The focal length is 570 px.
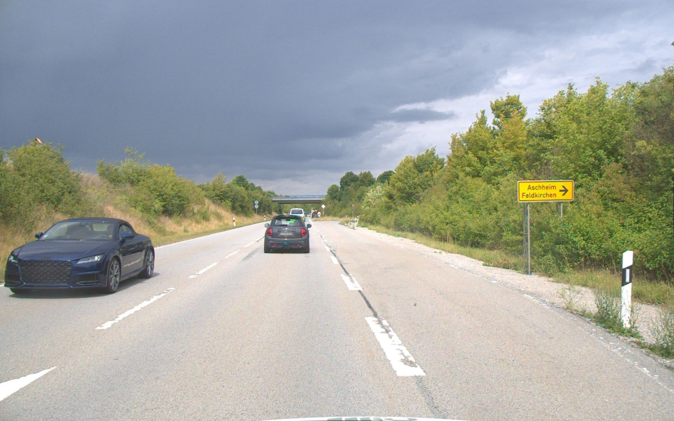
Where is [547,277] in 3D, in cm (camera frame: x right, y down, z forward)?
(585, 192, 1616)

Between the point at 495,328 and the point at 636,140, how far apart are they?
47.7 feet

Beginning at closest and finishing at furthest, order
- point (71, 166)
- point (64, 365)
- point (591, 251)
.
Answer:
point (64, 365), point (591, 251), point (71, 166)

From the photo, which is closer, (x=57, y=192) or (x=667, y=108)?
(x=667, y=108)

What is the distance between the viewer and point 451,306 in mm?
9460

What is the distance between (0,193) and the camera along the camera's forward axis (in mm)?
21122

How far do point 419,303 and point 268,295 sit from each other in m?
2.92

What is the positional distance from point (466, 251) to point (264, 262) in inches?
391

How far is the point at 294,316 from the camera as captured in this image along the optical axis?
8.55 meters

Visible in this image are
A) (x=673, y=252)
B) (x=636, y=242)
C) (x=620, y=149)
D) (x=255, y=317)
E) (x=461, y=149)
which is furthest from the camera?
(x=461, y=149)

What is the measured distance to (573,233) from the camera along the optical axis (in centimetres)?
1625

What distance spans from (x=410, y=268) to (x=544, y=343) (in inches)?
367

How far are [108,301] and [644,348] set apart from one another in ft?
27.3

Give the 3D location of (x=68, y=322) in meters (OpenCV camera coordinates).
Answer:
(-3.92, 1.57, 8.13)

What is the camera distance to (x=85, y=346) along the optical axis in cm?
659

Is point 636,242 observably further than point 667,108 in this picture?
No

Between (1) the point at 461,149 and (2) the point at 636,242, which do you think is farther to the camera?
(1) the point at 461,149

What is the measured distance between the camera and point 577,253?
16020mm

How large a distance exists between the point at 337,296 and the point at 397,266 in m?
6.39

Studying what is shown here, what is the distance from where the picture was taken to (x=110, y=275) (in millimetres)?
11345

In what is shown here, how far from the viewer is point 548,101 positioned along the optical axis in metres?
29.9

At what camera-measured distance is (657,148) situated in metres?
16.6

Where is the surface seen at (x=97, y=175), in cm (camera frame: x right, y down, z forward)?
(-1884, -227, 4354)
